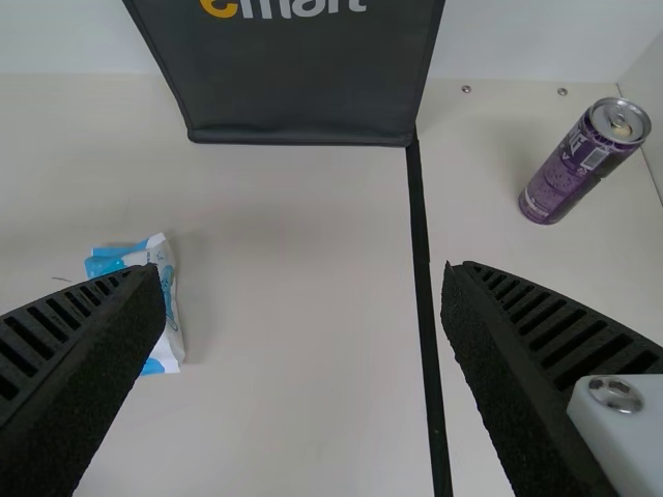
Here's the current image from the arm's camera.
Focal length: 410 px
camera range to the spot at x=152, y=299:
108 millimetres
farther-by the spot at x=337, y=70 vs the spot at x=55, y=477:
375 millimetres
the spot at x=46, y=334 depth value:
79 millimetres
